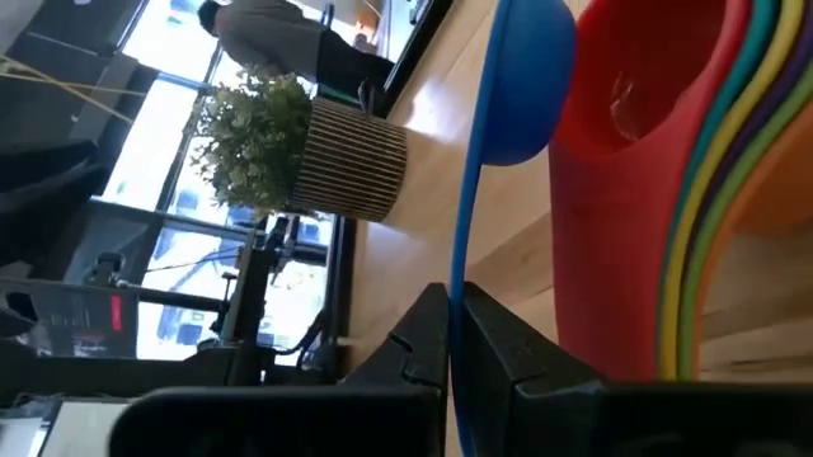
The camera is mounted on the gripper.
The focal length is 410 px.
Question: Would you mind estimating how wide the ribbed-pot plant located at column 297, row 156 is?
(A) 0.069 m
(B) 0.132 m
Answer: (B)

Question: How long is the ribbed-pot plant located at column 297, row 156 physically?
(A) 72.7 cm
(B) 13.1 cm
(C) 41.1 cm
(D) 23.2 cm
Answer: (D)

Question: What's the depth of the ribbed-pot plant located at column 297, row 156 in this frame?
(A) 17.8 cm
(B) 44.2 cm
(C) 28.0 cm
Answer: (B)

